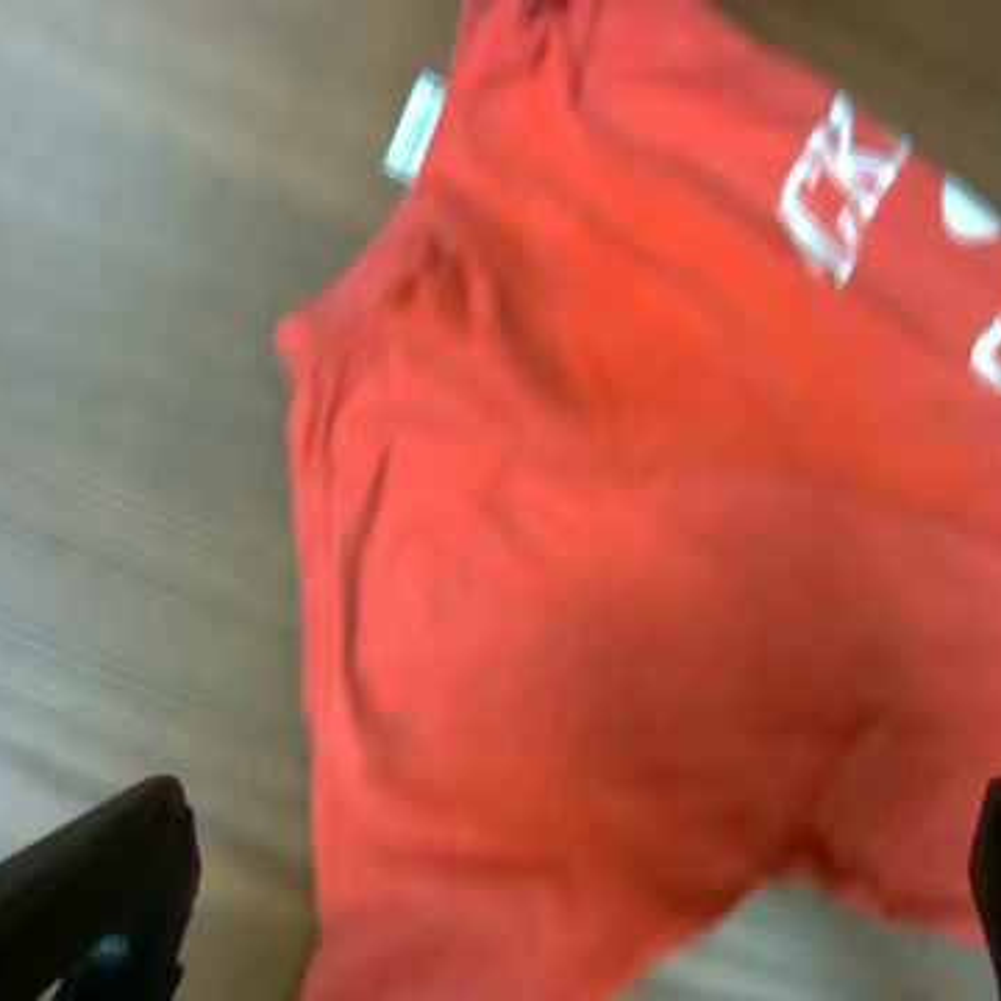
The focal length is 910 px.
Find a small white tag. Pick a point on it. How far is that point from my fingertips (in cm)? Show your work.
Where the fingertips would meet: pixel (582, 822), depth ≈ 9.5 cm
Small white tag: pixel (426, 101), depth ≈ 32.6 cm
Ahead = object depth - fingertip depth = 32.6 - 9.5 = 23.1 cm
Right of the fingertips ≈ -5.9 cm
Down from the fingertips ≈ -17.9 cm
Straight-line distance = √(ahead² + right² + down²) = √(23.1² + (-5.9)² + (-17.9)²) = 29.8 cm
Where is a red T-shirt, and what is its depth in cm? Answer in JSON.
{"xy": [791, 543], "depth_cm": 38.6}
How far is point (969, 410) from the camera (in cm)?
39.2
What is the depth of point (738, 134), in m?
0.351
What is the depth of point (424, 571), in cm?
35.7
